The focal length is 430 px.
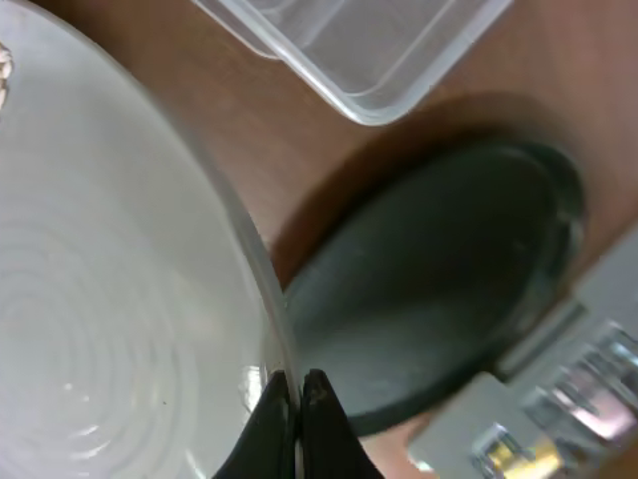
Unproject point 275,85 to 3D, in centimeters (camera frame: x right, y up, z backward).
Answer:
(-2.4, 8.4, -23.6)

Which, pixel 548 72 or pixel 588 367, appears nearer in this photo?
pixel 548 72

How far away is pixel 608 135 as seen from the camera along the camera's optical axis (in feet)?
1.37

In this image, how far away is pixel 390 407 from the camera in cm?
51.1

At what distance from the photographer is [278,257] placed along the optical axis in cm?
30.6

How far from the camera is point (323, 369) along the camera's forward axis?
407mm

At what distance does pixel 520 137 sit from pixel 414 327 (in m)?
0.20

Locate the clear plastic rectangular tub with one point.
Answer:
[368,53]

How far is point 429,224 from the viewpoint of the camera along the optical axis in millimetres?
358

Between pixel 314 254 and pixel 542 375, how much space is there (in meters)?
0.41

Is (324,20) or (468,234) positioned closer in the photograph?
(324,20)

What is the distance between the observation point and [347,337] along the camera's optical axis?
39.6 centimetres

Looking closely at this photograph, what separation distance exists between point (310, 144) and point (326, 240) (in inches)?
2.99

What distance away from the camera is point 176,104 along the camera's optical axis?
0.22 metres

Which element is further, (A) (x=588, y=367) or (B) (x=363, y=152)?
(A) (x=588, y=367)

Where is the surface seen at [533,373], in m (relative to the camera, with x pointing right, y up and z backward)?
(0.279, -0.174, -0.568)

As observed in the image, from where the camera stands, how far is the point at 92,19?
0.593 feet

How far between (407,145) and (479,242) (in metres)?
0.15
